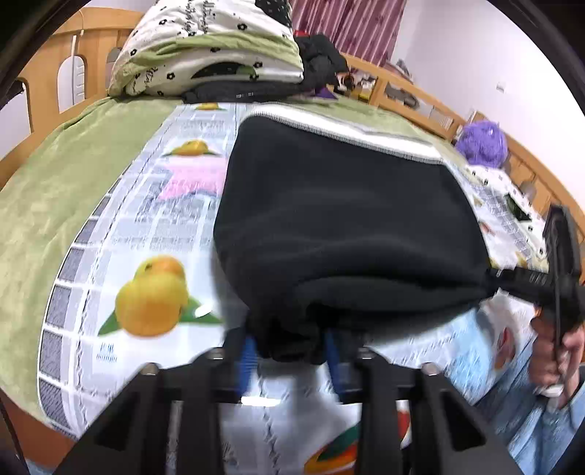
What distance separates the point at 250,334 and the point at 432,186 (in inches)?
11.65

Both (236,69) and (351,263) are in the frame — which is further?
(236,69)

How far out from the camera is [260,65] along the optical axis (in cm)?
46.2

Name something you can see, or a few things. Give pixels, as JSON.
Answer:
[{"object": "wooden rail", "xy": [431, 106]}, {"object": "fruit-print lace tablecloth", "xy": [154, 227]}]

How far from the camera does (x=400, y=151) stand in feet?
0.865

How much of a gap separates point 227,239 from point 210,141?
244mm

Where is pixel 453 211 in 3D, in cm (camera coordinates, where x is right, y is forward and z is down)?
(22.2, 24.1, -5.8)

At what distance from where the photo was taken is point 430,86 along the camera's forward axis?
1402mm

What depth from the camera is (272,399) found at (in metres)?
0.113

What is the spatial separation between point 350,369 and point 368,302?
45 mm

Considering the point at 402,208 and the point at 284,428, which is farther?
the point at 402,208

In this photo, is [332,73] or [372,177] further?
[332,73]

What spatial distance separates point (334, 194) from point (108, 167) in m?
0.301

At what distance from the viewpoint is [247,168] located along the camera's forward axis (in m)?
0.189

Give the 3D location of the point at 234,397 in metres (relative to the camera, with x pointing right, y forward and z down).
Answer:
(-0.018, 0.064, 0.049)

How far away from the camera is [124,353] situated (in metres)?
0.103

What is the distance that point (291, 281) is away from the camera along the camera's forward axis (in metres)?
0.101

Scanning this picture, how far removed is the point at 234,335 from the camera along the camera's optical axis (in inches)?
3.67
